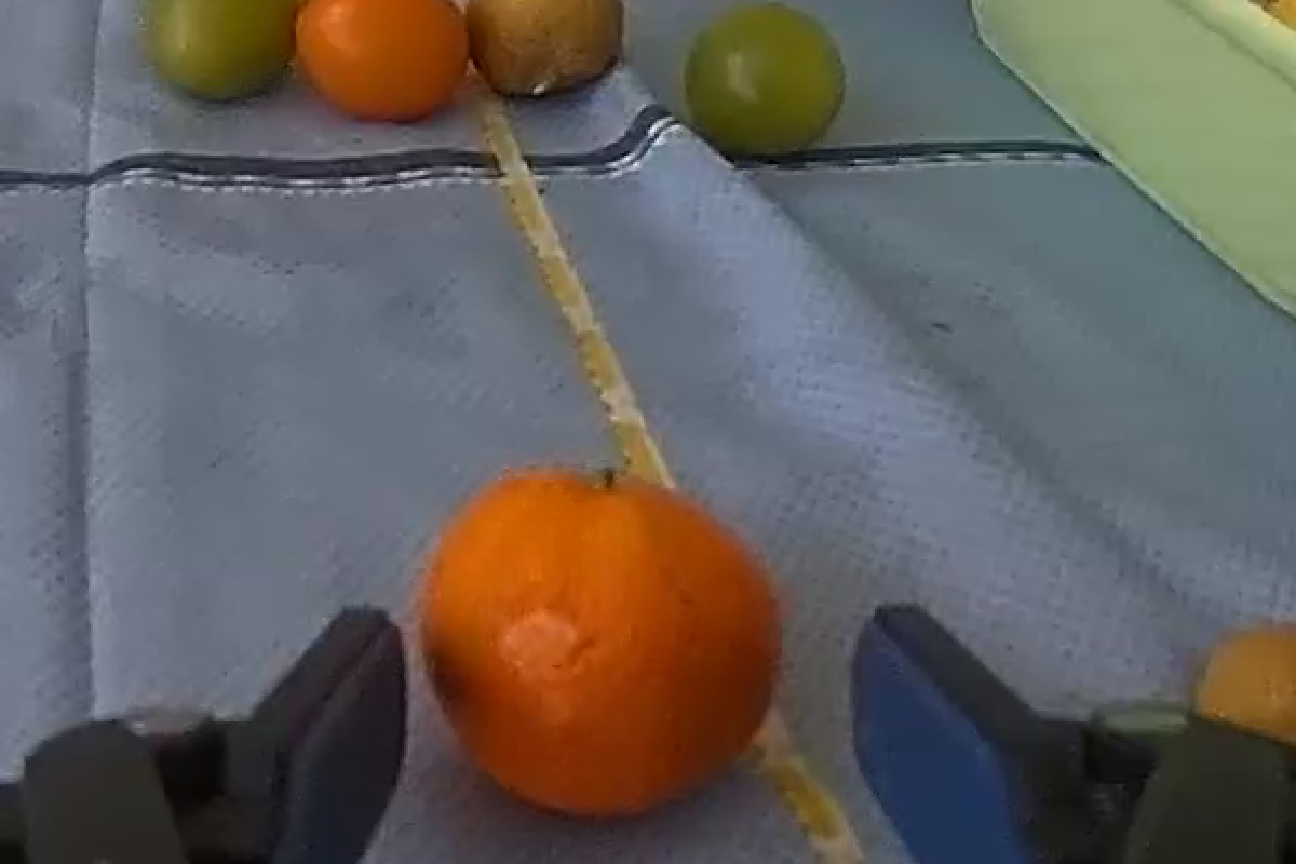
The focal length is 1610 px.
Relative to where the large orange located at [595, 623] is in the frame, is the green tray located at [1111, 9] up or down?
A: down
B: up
B
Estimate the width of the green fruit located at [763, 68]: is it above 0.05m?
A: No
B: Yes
A
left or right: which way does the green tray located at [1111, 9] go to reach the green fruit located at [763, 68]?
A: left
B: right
A
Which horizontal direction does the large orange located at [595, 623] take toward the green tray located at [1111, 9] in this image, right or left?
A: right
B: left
A
